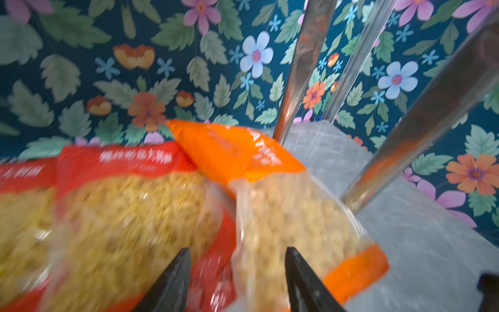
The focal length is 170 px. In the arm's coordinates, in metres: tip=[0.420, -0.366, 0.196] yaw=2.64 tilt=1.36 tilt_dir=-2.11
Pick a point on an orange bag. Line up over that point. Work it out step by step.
Orange bag: pixel (290, 212)
Going straight down, the gripper lands at: (224, 302)
Error right in the picture: about 0.064 m
Error up in the picture: about 0.070 m
Picture right, in the arm's axes = (cos(yaw), sin(yaw)) = (cos(2.64), sin(2.64)) = (-0.877, 0.481)
Picture up, in the arm's axes = (-sin(yaw), cos(yaw)) = (-0.481, -0.877)
Move = error right * picture right + error up * picture up = 0.064 * (-0.877, 0.481) + 0.070 * (-0.481, -0.877) = (-0.090, -0.031) m
New position = tip + move = (0.420, -0.366) + (-0.090, -0.031) = (0.330, -0.397) m
Distance to move = sqrt((-0.090)^2 + (-0.031)^2) = 0.095 m
Lined up before moving (within 0.02 m)? 0.095 >= 0.02, so no
